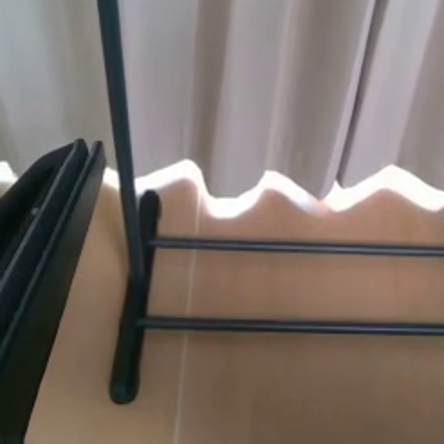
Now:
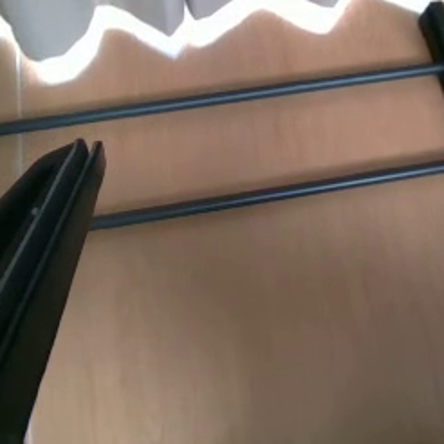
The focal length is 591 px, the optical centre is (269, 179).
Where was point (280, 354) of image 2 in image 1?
out of view
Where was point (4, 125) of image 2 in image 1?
[182, 240]
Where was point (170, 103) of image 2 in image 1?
[313, 247]
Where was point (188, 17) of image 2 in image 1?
[336, 186]
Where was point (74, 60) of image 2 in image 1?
[240, 204]
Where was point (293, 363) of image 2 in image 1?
out of view
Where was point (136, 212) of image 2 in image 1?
[278, 323]
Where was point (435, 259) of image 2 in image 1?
out of view
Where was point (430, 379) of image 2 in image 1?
out of view
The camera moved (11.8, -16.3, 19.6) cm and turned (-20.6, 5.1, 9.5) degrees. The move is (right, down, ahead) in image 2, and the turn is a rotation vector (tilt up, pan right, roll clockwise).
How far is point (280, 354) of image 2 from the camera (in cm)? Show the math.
Same point in image 1: out of view, so can't triangulate
Estimated depth ≈ 75.4 cm
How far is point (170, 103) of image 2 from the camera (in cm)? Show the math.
Same point in image 1: (313, 247)
Lens distortion: small
Corrected for the turn = (313, 247) rotated by (20.6, -5.1, -9.5) degrees = (253, 28)
Disparity in x = 253 − 170 = 83 px
Pixels from centre = 253 − 269 = -16 px
Depth = (focal length × move right − pixels from centre × move ahead) ÷ disparity = (591 × 11.8 − (-16) × 19.6) ÷ 83 = (6973.8 − (-313.6)) ÷ 83 = 7287.4 ÷ 83 = 87.8 cm
